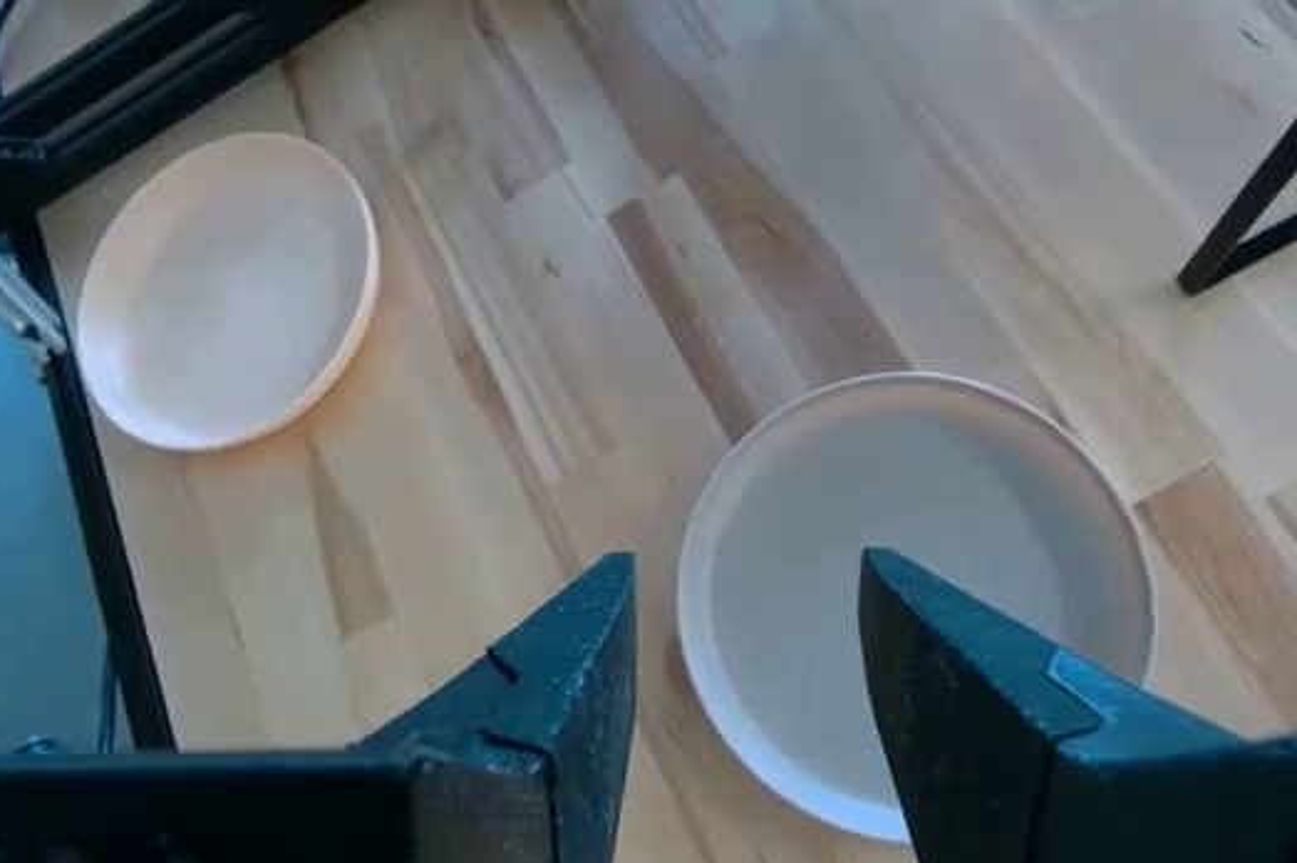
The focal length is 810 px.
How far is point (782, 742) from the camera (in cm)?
33.5
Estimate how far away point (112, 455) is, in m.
0.451
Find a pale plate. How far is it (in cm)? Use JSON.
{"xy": [234, 269], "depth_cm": 46.4}
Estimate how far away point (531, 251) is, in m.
0.423
